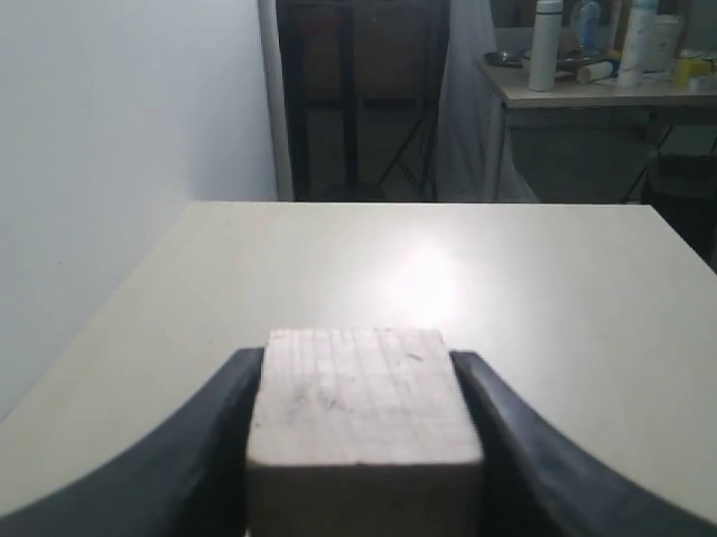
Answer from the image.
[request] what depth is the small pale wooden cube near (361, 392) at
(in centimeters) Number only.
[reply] 9.7
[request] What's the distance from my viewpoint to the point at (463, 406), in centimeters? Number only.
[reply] 9.6
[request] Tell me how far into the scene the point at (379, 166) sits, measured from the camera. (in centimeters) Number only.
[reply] 310.2
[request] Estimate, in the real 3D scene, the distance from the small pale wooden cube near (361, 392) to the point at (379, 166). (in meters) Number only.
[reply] 3.044
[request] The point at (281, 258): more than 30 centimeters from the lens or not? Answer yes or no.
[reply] yes
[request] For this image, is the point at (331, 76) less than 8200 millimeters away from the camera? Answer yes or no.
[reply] yes
